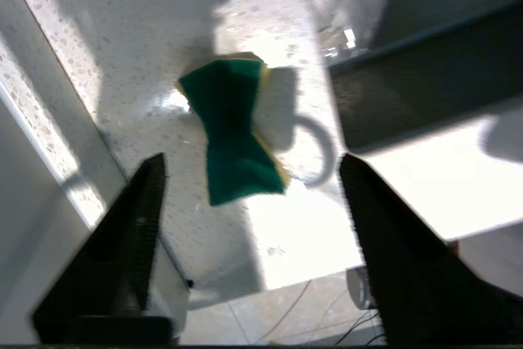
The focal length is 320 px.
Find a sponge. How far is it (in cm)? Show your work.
Position in the image: (232, 145)
Edges: (219, 57), (247, 196)
Size in pixels = sqrt((247 - 219)^2 + (196 - 57)^2) = 142 px
Actual size: about 9.3 cm
Depth = focal length * actual size / size in pixels = 320 * 9.3 / 142 = 21.0 cm
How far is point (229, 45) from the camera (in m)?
0.199
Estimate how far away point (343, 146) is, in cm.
22.6
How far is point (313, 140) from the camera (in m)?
0.223
